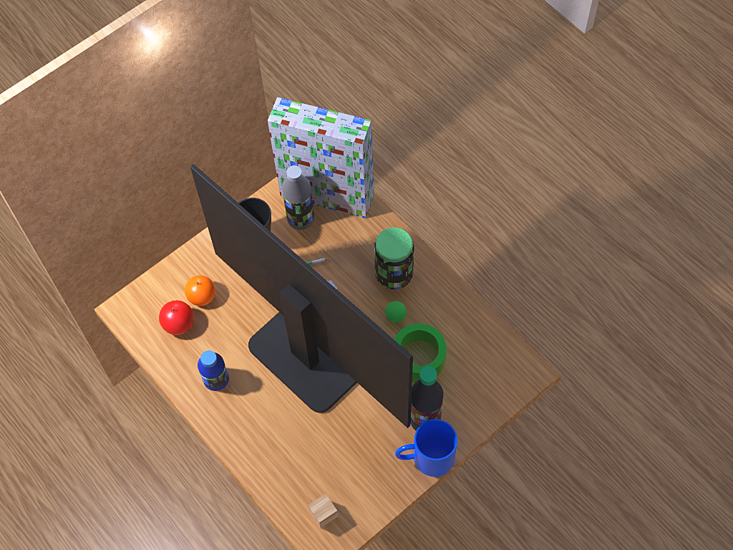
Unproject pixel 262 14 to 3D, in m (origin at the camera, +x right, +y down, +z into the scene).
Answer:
(-0.340, -0.849, 3.819)

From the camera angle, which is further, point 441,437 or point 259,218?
point 259,218

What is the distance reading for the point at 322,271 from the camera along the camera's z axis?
2.420 meters

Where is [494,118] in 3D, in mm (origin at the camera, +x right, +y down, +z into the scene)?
(394, -483, 3615)

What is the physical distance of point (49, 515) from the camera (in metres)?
3.078

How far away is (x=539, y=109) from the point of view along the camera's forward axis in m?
3.626

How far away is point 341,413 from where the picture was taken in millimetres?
2278

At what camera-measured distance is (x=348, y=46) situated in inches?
147.71

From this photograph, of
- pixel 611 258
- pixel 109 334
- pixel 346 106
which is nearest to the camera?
pixel 109 334

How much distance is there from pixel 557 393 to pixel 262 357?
1.152 m

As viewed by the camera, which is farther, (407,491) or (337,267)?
(337,267)

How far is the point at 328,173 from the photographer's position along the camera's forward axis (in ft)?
7.731

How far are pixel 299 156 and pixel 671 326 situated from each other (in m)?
1.425

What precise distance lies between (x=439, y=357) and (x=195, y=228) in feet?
3.006

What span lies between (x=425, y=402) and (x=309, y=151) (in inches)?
21.74

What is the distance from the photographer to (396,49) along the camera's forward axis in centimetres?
374.3

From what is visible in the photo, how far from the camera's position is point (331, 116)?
225.1 centimetres

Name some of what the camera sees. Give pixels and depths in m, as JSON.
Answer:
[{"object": "bottle", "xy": [298, 199], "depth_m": 2.355}]
